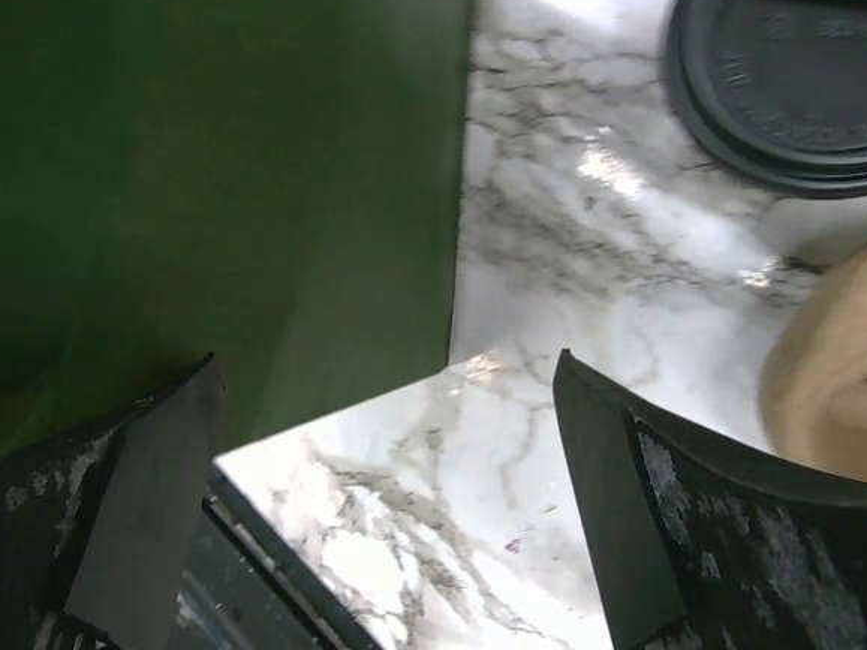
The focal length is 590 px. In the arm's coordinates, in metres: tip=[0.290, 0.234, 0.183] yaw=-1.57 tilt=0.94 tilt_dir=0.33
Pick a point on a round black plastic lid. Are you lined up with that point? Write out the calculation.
Round black plastic lid: pixel (797, 59)
Spot straight below the gripper: (534, 331)
Gap right in the picture ≈ 0.098 m
Gap up in the picture ≈ 0.080 m
Picture right, in the arm's axes = (cos(yaw), sin(yaw)) = (cos(-1.57), sin(-1.57)) = (0.001, -1.000)
Picture up, in the arm's axes = (-sin(yaw), cos(yaw)) = (1.000, 0.001)
Move = gap right * picture right + gap up * picture up = 0.098 * (0.001, -1.000) + 0.080 * (1.000, 0.001) = (0.080, -0.098) m
Goal = tip + move = (0.290, 0.234) + (0.080, -0.098) = (0.370, 0.136) m
Distance to move = sqrt(0.080^2 + (-0.098)^2) = 0.127 m
Lined up (within 0.02 m)? 0.127 >= 0.02, so no
